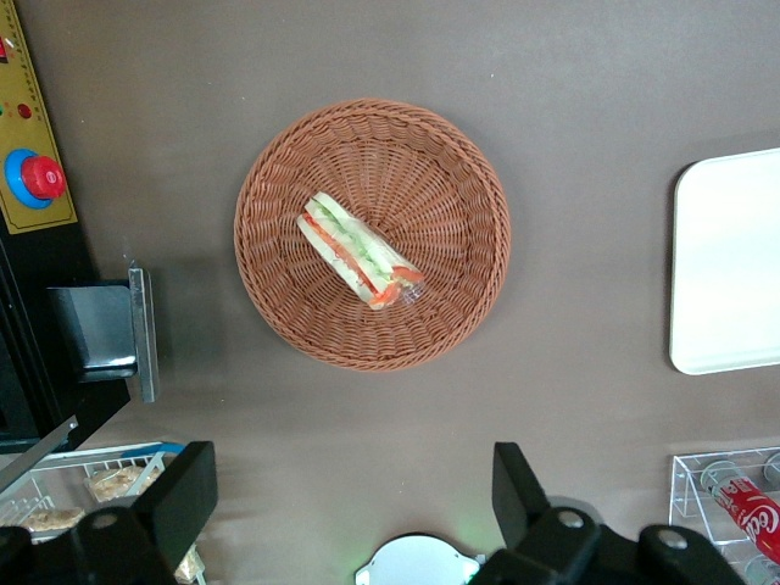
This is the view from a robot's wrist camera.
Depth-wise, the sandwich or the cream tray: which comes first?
For the sandwich versus the cream tray, closer to the camera is the sandwich.
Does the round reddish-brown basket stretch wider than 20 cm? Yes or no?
Yes
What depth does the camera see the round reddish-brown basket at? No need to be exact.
Seen from the camera, the round reddish-brown basket lies at a depth of 52 cm.
